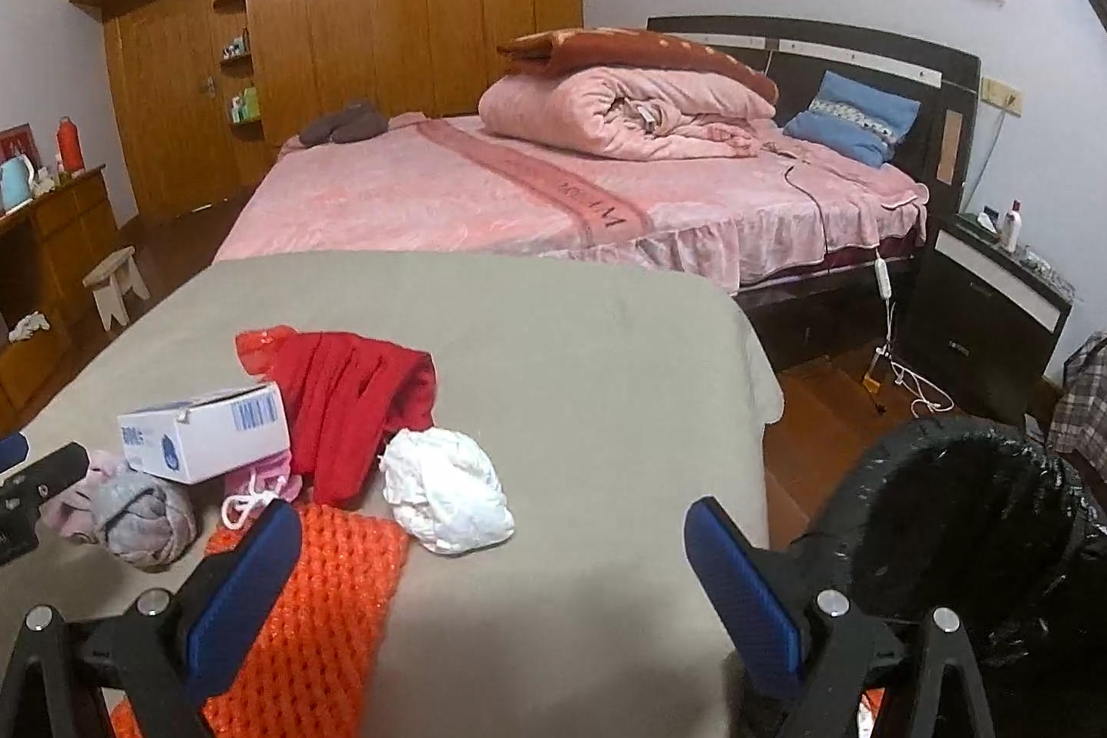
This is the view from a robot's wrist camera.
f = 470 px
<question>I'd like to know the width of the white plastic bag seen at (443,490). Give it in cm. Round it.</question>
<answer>About 4 cm across.</answer>
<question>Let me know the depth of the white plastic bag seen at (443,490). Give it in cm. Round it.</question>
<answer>The depth is 17 cm.</answer>
